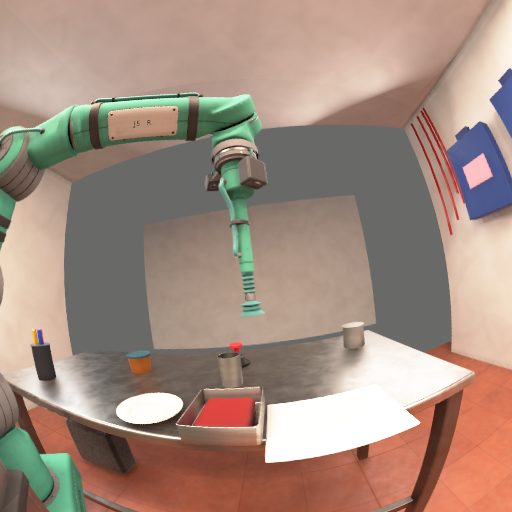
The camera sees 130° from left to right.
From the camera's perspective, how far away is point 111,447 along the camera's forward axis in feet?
2.564

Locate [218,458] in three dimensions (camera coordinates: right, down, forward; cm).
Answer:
(-25.1, 135.4, 105.9)

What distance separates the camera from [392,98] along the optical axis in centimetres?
169.7

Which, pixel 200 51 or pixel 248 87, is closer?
pixel 200 51

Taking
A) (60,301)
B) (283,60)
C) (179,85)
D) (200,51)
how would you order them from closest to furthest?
(200,51)
(283,60)
(179,85)
(60,301)

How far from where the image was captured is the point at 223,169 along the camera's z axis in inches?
11.63

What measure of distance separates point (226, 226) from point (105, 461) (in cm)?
443.4

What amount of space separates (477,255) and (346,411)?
225.6 cm

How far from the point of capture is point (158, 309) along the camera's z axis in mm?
4578

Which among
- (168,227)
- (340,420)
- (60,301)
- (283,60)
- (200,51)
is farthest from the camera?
(168,227)

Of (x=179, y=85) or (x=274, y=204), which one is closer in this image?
(x=179, y=85)

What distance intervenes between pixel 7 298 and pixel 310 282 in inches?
191.71

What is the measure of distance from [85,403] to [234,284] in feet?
13.602

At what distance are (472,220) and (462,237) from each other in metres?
0.239

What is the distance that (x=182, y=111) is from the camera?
10.56 inches

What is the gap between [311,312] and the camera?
4.382m

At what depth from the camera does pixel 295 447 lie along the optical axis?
28.3cm

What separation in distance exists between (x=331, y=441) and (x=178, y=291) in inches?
185.29

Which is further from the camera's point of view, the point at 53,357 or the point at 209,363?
the point at 53,357

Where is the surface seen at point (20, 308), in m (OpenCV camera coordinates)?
(-2.521, 0.562, 1.407)

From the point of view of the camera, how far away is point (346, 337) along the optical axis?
81.0 centimetres

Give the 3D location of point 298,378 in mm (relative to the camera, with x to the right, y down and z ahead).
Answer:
(130, 374, 609)

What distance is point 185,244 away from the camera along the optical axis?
4.740 meters
